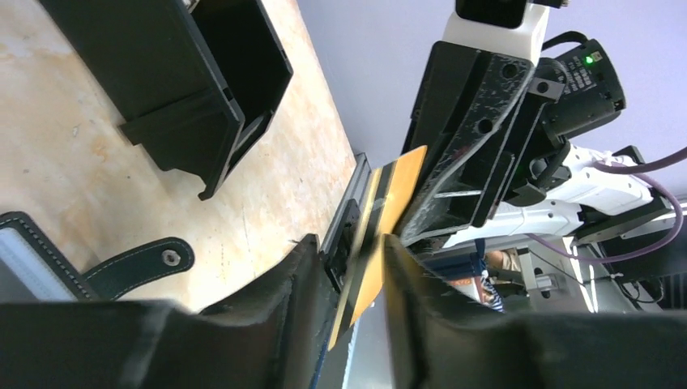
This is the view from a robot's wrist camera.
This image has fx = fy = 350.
Find which of the spot at pixel 488,42 and the spot at pixel 383,100 lies farther from the camera. The spot at pixel 383,100.
What's the camera's distance to the spot at pixel 180,65 in inches? 7.4 inches.
Give the depth of the spot at pixel 10,164 relative to the camera. In inches, please. 6.2 inches.
From the camera's point of view, is the spot at pixel 298,44 or the spot at pixel 417,173 farther away? The spot at pixel 298,44.
What depth does the camera see the spot at pixel 571,191 at in inches? 15.0 inches.
Roughly how far is the spot at pixel 10,164 from the spot at pixel 383,100 in the actual scene in inches? 25.9 inches.
